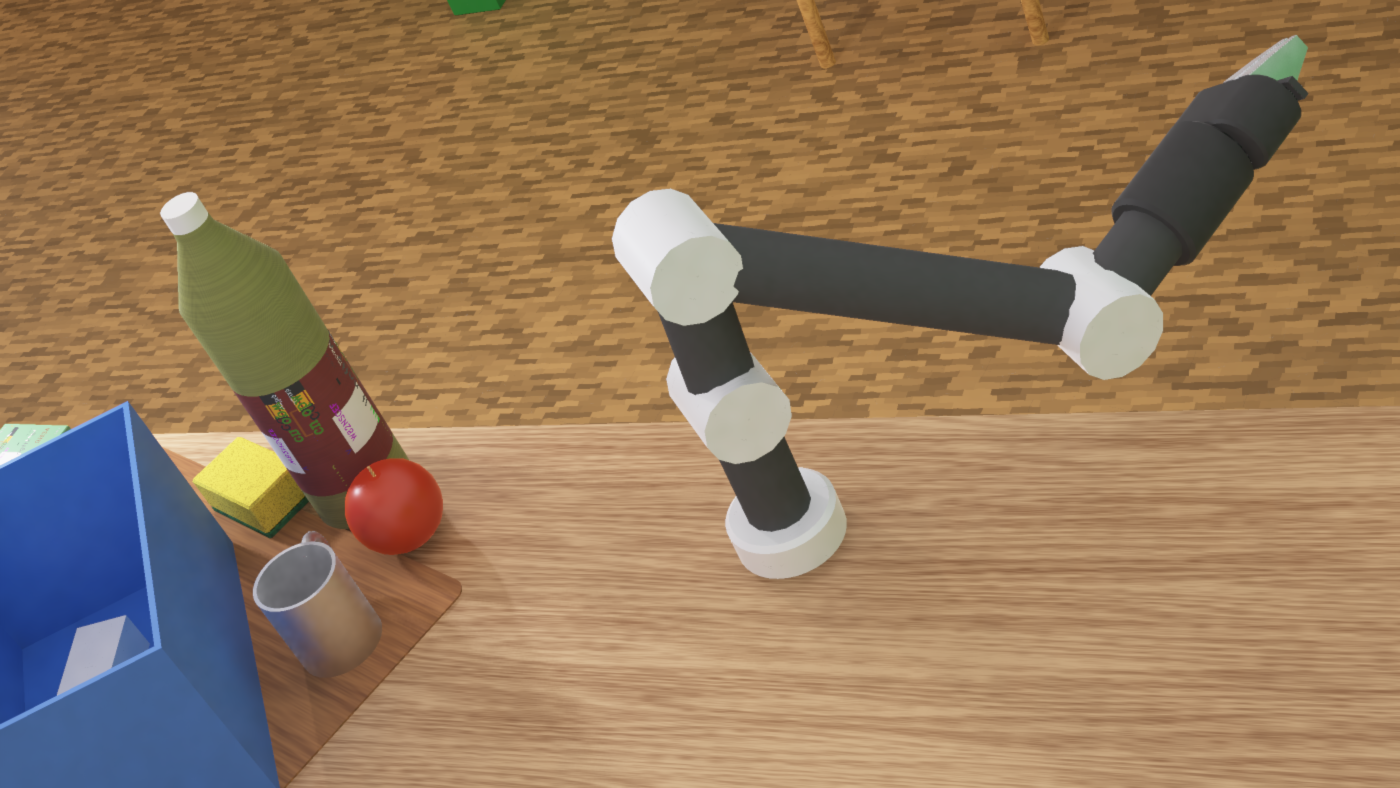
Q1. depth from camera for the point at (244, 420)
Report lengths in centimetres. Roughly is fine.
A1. Approximately 316 cm

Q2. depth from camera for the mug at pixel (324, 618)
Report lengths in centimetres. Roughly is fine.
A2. Approximately 142 cm

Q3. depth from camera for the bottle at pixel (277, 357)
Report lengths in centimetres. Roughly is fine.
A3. Approximately 146 cm

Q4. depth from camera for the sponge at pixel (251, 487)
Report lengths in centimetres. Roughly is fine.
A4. Approximately 160 cm

